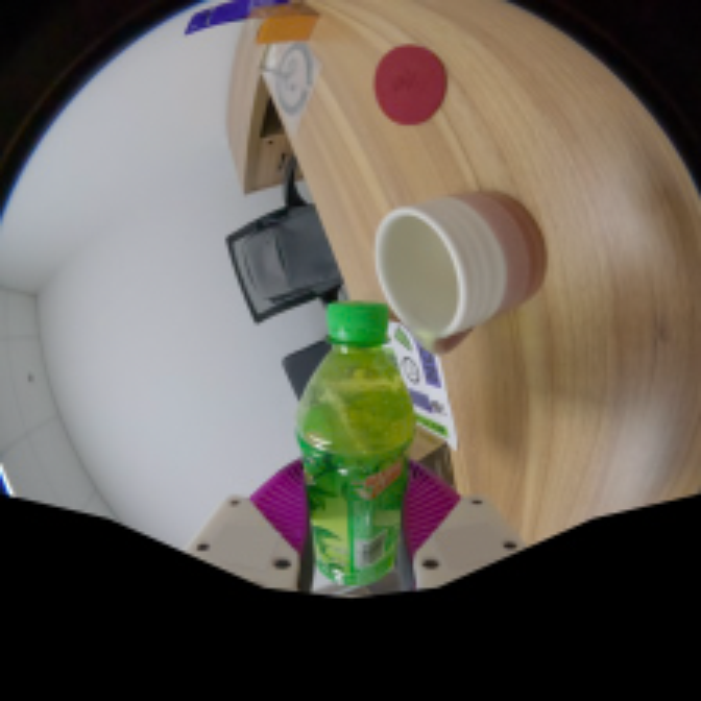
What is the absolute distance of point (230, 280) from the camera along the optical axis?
1335 mm

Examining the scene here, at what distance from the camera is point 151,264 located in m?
1.162

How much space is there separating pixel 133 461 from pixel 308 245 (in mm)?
1661

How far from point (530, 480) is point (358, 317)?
248 millimetres

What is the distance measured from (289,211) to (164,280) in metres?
0.848

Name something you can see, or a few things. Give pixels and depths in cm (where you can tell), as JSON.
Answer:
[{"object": "green plastic bottle", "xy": [358, 439], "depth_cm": 9.5}, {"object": "cream mug", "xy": [442, 264], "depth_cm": 17.3}, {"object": "red round coaster", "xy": [411, 86]}, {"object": "dark chair", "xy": [276, 258], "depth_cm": 94.2}, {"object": "round wooden table", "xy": [580, 251]}]

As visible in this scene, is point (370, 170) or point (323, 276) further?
point (323, 276)

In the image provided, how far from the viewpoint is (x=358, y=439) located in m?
0.095

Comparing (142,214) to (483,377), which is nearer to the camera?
(483,377)

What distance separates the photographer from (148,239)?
1.133 metres

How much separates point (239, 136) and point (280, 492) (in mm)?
1115

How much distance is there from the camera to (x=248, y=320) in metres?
1.391

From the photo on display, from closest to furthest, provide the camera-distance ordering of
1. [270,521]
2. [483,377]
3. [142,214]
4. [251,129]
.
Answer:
1. [270,521]
2. [483,377]
3. [251,129]
4. [142,214]

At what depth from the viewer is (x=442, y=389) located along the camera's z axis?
300 mm

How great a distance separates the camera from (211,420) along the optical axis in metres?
1.355

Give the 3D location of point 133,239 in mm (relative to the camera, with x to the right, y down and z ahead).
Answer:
(-1283, -641, 1092)

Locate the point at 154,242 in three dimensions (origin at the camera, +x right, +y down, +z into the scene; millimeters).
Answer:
(-1118, -603, 1151)

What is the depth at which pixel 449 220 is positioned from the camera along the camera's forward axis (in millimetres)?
108
